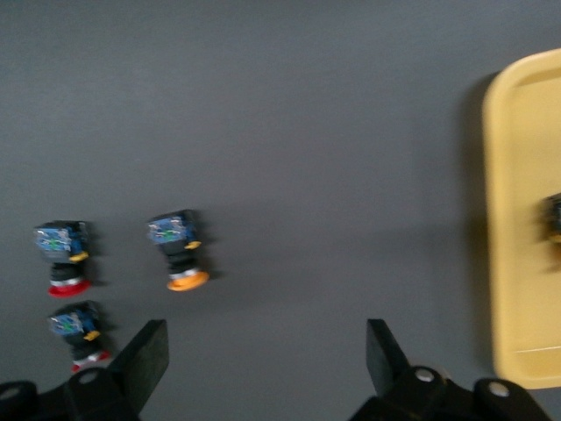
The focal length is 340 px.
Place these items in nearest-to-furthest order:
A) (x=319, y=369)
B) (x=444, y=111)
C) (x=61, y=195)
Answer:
1. (x=444, y=111)
2. (x=61, y=195)
3. (x=319, y=369)

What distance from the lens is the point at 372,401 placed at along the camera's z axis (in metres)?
0.087

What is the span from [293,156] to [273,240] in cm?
9.1

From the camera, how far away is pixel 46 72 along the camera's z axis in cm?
32.5

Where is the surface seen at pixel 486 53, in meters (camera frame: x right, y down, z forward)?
(0.178, -0.139, 0.294)

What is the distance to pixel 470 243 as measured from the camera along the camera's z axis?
34.5cm

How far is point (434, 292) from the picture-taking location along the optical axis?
1.192 ft

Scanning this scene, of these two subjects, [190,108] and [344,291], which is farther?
[344,291]

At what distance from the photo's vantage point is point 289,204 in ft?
1.139

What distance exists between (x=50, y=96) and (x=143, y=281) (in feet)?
0.701

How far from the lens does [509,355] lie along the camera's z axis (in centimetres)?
35.0

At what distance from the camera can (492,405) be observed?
0.090 meters

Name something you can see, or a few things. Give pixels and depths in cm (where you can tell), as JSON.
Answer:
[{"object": "dark button", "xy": [554, 220]}, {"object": "yellow tray", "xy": [518, 264], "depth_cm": 34.3}]

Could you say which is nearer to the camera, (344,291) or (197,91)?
(197,91)

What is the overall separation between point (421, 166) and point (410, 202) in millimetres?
37

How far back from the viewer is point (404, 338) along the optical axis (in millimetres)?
383

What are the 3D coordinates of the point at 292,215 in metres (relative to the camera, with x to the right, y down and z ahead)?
(0.009, 0.004, 0.350)

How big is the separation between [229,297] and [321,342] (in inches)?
4.67
